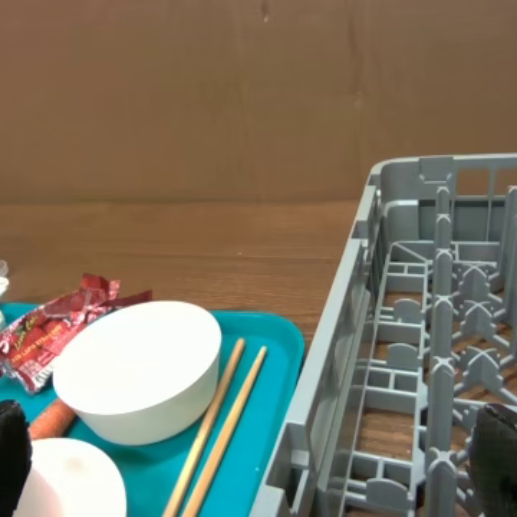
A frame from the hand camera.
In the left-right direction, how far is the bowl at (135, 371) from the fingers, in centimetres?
left by 8.1 cm
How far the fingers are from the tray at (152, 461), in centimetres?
23.9 cm
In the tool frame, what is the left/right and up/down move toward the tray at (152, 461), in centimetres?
left by 6.4 cm, down by 17.7 cm
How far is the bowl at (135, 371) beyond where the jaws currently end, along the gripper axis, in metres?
0.193 m
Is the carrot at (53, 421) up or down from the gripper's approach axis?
down
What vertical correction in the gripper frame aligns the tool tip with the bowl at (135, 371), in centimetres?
down by 13.9 cm
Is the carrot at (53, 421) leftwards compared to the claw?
yes
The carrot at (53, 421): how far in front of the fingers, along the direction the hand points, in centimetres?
17.3 cm
